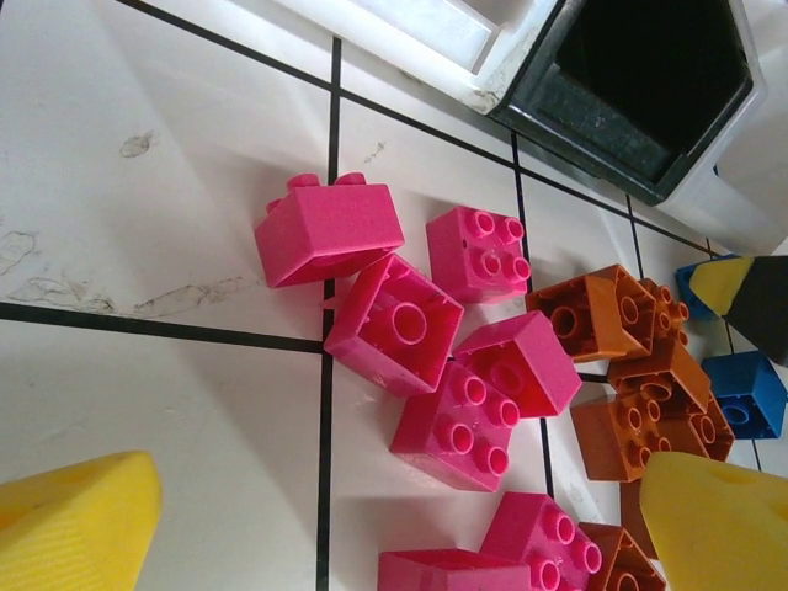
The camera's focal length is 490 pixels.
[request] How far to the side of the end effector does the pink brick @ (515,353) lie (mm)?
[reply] Taken left-right from the claw, the pink brick @ (515,353) is located 39 mm to the right.
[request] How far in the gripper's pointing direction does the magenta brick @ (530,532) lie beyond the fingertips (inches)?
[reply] Looking down the gripper's axis, the fingertips are behind the magenta brick @ (530,532) by 1.5 in.
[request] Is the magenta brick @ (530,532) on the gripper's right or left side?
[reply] Relative to my fingers, the magenta brick @ (530,532) is on my right.
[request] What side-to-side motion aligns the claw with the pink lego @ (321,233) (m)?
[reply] The left/right displacement of the pink lego @ (321,233) relative to the tool tip is 0.020 m to the left.
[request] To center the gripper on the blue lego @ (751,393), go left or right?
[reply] The blue lego @ (751,393) is positioned to the gripper's right.
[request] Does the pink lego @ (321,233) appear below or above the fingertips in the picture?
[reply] The pink lego @ (321,233) appears above the fingertips in the picture.
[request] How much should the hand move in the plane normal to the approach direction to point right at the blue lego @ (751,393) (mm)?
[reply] The sideways and vertical offset from the gripper's axis to the blue lego @ (751,393) is 182 mm to the right and 81 mm down.
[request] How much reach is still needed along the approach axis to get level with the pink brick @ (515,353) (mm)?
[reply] The remaining forward travel before the fingers are even with the pink brick @ (515,353) is 68 mm.
